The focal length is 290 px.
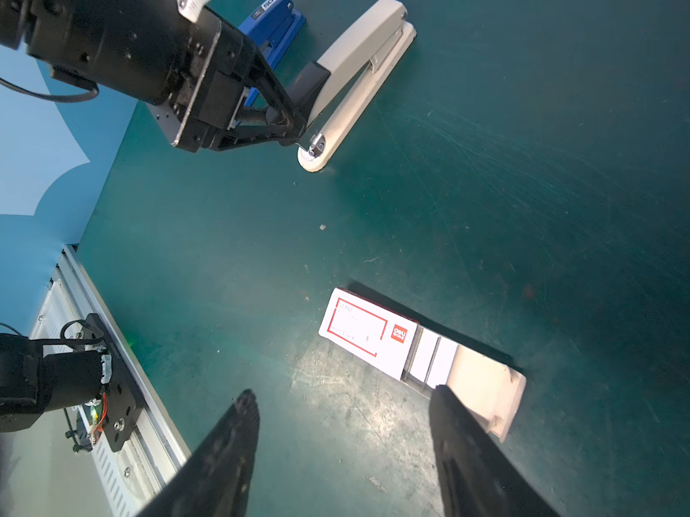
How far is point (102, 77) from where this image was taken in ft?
0.46

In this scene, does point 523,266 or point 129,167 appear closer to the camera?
point 523,266

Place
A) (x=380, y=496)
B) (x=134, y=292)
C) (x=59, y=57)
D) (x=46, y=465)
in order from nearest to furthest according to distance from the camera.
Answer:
(x=59, y=57) < (x=380, y=496) < (x=134, y=292) < (x=46, y=465)

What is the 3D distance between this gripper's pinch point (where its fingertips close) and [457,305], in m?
0.14

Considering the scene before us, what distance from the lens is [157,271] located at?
0.40m

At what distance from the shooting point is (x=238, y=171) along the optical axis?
0.34m

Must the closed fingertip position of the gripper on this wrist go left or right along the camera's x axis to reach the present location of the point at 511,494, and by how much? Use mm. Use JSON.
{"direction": "right", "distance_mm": 36}

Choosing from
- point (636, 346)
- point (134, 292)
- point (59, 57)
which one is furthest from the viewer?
point (134, 292)

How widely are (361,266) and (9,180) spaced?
25.20 inches

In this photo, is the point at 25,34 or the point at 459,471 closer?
the point at 459,471

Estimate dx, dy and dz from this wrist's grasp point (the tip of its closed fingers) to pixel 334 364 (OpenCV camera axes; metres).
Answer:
(-0.005, 0.037, 0.148)

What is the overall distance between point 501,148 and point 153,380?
43.7cm

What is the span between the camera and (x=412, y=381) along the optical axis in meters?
0.21

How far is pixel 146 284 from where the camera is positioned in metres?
0.40

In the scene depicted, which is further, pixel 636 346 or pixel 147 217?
pixel 147 217

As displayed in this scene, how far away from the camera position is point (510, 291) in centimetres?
19.3

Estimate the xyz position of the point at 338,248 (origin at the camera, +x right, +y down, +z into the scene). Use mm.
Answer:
(-6, -9, 259)

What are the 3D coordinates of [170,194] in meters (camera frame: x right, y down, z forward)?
(-0.253, -0.088, 0.408)

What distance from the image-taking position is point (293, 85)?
216 mm

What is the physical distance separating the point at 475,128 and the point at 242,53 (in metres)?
0.17

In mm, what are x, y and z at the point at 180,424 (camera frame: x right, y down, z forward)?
(-180, 169, 326)

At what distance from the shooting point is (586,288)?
0.573 feet

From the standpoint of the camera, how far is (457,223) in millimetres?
213

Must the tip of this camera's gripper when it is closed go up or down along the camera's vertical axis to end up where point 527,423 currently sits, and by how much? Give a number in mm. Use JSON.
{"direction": "down", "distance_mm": 47}

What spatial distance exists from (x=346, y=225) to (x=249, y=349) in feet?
0.50

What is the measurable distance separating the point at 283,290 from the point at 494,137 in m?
0.21

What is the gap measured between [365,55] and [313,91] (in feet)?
0.18
